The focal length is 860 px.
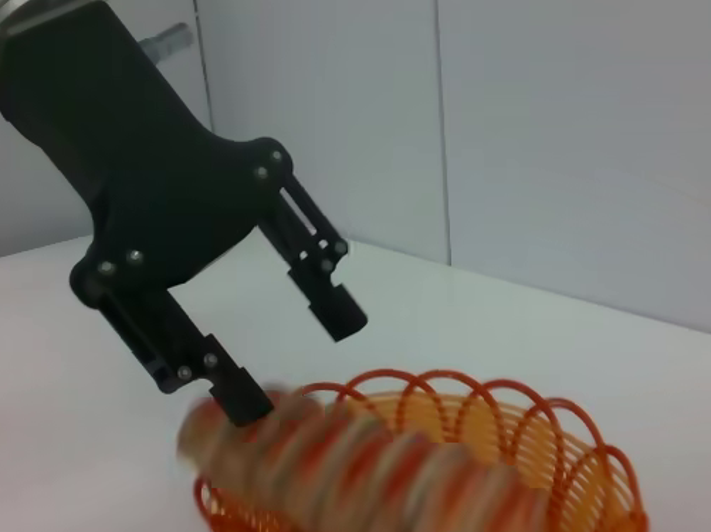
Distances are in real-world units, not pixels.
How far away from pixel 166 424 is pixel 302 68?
1.445ft

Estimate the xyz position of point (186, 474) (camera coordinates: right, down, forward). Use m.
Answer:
(-0.089, 0.110, 0.460)

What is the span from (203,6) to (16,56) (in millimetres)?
726

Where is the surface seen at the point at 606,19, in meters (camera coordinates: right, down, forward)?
(0.162, -0.160, 0.554)

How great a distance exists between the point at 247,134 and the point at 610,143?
48.9 centimetres

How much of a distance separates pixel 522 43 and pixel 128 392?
36.5 cm

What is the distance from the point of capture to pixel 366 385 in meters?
0.537

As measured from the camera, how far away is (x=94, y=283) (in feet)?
0.886

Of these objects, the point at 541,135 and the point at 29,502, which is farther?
the point at 541,135

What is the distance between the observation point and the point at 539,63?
0.607m

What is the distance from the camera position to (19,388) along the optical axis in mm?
588

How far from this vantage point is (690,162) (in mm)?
539

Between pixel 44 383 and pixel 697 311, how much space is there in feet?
1.439

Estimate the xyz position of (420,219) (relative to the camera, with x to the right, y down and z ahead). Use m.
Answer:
(0.058, -0.042, 0.766)

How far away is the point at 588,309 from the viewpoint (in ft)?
2.038

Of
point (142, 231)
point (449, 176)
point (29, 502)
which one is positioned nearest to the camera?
point (142, 231)

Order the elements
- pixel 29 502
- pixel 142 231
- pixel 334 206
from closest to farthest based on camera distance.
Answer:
1. pixel 142 231
2. pixel 29 502
3. pixel 334 206

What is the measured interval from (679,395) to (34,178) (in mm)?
725

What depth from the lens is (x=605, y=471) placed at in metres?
0.337

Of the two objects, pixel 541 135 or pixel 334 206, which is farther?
pixel 334 206

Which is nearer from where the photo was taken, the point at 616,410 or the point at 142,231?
the point at 142,231

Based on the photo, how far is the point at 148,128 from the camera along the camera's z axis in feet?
0.899

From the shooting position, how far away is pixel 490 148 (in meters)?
0.671
